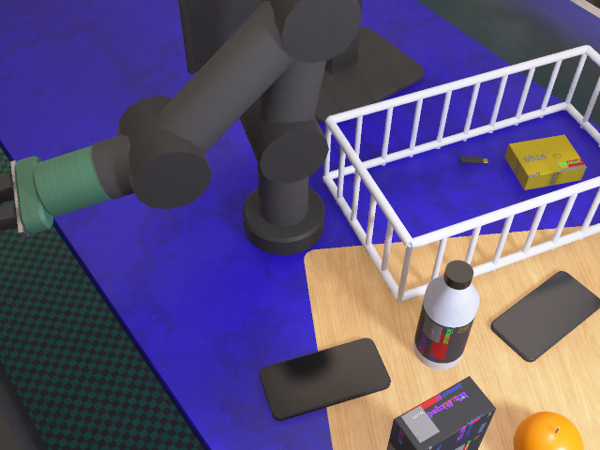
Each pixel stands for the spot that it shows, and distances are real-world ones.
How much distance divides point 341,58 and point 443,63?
0.601 ft

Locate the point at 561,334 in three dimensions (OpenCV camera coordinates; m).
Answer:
(0.320, 0.134, 0.927)

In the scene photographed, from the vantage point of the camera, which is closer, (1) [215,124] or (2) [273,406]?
(1) [215,124]

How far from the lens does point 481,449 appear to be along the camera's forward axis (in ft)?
2.75

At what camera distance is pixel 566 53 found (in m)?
1.10

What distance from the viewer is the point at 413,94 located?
41.00 inches

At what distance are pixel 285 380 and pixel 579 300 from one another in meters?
0.39

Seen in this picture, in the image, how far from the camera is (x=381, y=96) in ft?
3.98

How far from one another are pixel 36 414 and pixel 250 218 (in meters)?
1.13

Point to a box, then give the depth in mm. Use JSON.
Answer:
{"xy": [545, 162], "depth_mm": 1090}

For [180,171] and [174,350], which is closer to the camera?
[180,171]

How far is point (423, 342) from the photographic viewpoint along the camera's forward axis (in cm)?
88.1

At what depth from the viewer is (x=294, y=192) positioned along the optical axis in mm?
955

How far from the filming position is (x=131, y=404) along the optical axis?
1.87m

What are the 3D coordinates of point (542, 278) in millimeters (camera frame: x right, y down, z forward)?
(318, 71, 991)

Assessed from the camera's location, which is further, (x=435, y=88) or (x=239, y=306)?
(x=435, y=88)

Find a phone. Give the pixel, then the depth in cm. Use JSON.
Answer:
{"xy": [323, 379], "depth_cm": 88.4}

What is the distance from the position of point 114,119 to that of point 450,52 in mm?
578

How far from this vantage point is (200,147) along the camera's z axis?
32.05 inches
